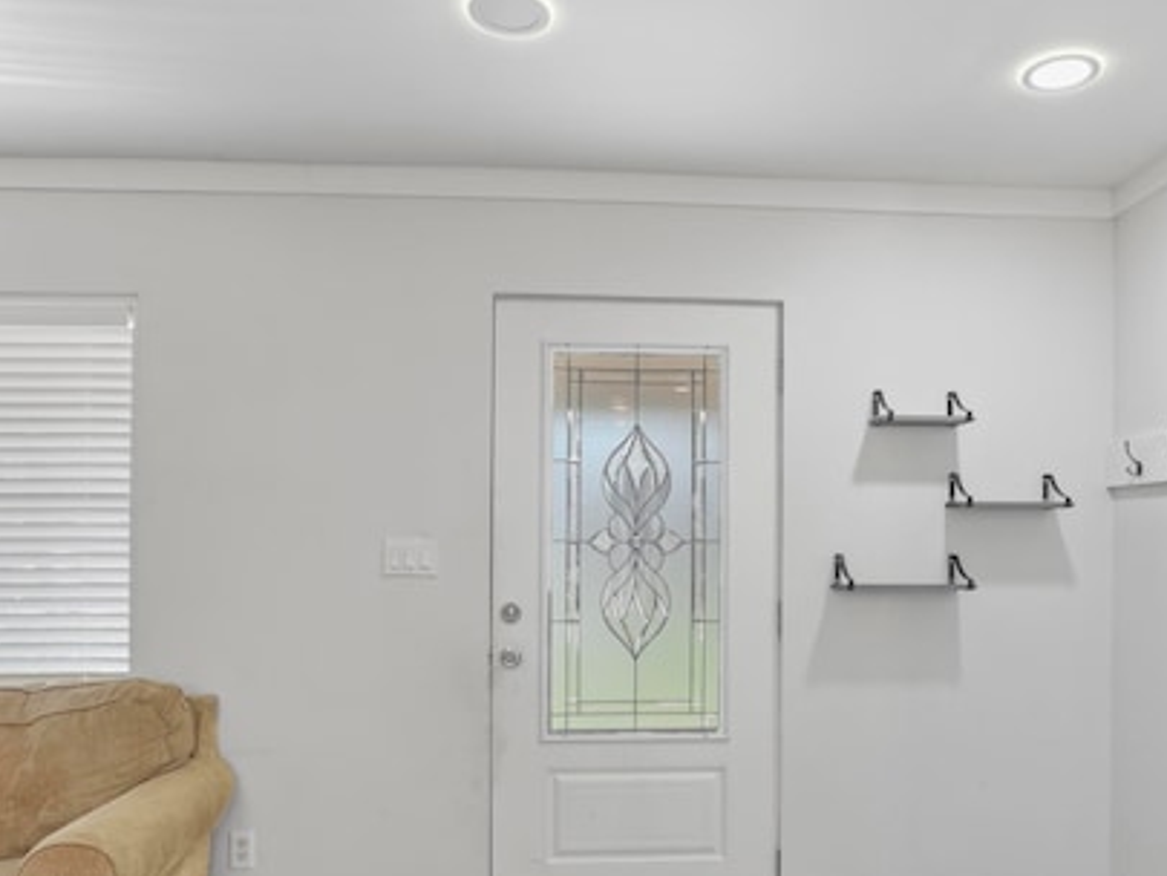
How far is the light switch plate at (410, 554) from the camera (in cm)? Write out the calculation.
Opposite edges: (381, 557), (437, 557)
Actual size ≈ 17.4 cm
Apparent size = 437 − 381 = 56 px
Focal length ≈ 900 px
Depth = focal length × actual size / apparent size = 900 × 17.4 / 56 = 279.6 cm
